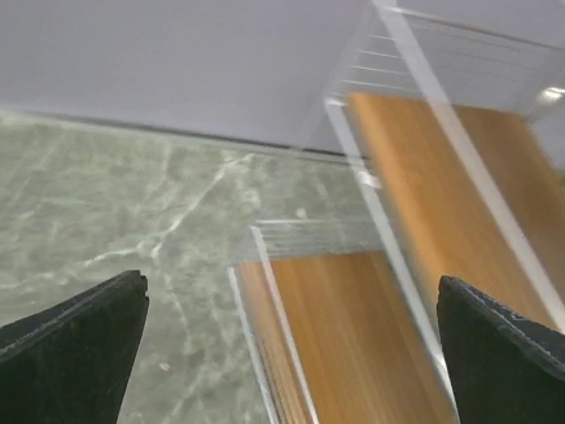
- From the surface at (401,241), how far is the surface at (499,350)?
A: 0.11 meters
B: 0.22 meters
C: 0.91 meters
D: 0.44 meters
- B
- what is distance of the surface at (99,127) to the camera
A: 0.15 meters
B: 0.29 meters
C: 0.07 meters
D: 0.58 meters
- D
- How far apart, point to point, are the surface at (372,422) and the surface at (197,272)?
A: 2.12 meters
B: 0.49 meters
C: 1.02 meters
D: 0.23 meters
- D
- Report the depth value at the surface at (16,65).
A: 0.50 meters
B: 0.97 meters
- A
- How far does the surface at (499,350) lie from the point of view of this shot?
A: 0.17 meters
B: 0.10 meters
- B
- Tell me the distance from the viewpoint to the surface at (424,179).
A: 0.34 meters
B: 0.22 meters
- A
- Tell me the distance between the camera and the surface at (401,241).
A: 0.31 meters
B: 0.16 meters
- A
